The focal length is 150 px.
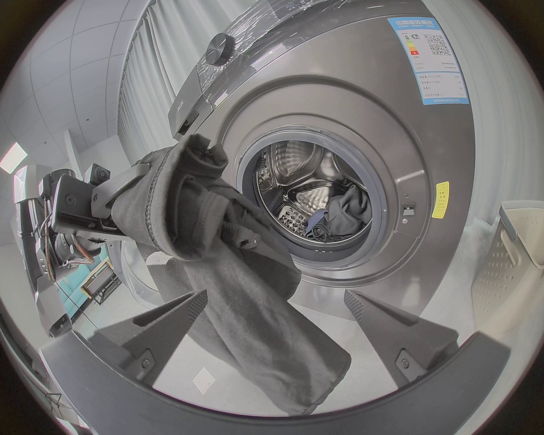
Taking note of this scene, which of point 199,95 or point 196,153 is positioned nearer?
point 196,153

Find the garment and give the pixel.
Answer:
[244, 272]

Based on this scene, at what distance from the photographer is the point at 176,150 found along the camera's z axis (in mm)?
86

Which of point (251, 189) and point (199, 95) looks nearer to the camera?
point (199, 95)

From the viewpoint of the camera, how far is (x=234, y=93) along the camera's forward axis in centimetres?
19.8

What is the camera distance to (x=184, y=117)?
10.89 inches

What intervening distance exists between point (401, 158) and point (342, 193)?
375 millimetres

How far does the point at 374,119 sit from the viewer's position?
136 mm

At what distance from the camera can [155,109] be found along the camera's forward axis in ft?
3.505

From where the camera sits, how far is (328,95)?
0.483ft

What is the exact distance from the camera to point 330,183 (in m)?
0.511

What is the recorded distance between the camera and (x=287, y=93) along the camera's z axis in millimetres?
171

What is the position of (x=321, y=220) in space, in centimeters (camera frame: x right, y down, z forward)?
(15.1, 1.0, 44.2)

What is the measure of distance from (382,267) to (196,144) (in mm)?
349

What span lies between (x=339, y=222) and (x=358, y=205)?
0.073 m

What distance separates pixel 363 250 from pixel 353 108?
23.7 centimetres

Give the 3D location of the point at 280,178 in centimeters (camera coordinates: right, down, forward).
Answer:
(3.7, -16.9, 63.0)

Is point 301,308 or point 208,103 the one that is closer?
point 208,103
